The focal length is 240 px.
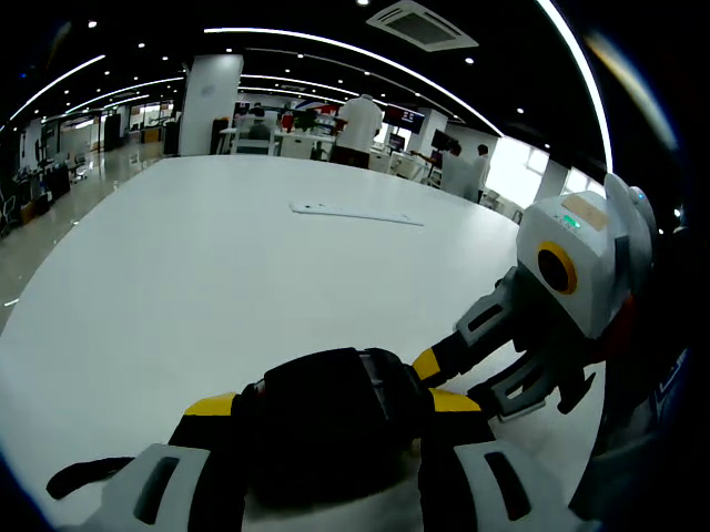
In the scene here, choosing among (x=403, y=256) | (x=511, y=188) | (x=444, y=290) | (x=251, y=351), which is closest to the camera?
(x=251, y=351)

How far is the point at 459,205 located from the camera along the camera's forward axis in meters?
0.915

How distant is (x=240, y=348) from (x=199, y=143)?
5502mm

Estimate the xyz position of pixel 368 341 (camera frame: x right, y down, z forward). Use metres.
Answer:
(0.022, 0.053, 0.197)

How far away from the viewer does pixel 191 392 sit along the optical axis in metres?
0.119

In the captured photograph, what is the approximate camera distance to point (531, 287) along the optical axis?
0.123 meters

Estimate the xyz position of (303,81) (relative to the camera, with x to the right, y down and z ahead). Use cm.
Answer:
(-106.4, -531.8, 453.6)

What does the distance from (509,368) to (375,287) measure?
171 millimetres

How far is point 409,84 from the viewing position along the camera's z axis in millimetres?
3810

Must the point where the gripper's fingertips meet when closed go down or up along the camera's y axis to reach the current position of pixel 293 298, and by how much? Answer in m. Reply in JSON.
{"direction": "up", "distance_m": 0.041}

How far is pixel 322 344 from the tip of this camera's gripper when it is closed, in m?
0.072

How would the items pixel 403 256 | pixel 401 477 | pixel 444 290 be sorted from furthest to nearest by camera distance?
pixel 403 256 > pixel 444 290 > pixel 401 477

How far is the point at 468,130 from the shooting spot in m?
4.967

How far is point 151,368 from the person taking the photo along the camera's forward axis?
11.8 centimetres

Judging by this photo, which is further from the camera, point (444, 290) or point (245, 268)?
point (444, 290)

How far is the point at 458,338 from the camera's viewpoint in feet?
0.486

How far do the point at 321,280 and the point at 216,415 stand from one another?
0.618ft

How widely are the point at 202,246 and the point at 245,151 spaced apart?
2790 millimetres

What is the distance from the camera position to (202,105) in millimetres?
3218

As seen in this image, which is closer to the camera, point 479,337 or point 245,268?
point 479,337

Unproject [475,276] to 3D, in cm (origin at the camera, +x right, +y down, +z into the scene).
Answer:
(22.9, -0.7, 36.2)

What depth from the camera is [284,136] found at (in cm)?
262.0

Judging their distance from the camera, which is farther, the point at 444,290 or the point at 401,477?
the point at 444,290

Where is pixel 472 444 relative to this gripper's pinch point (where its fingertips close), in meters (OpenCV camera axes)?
(0.038, -0.005, -0.062)

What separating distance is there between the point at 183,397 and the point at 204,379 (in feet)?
0.069

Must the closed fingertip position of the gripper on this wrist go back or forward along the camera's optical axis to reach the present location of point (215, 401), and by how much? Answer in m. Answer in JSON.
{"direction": "back", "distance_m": 0.039}

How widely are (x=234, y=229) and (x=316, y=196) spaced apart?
229 millimetres
